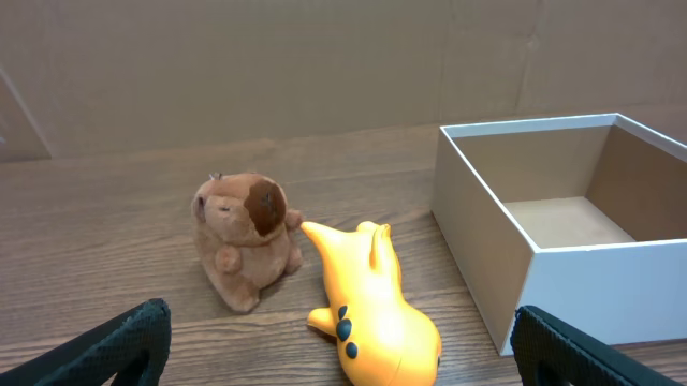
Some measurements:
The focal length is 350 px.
[request] Suppose the brown plush toy near <247, 221> is to be moved into the yellow toy near <388, 333>'s column of the photo. Is the needed shift toward the left?
[reply] no
[request] To get the yellow toy near <388, 333> sliding away from the brown plush toy near <247, 221>, which side of it do I hit, left or right, camera view?
[reply] left
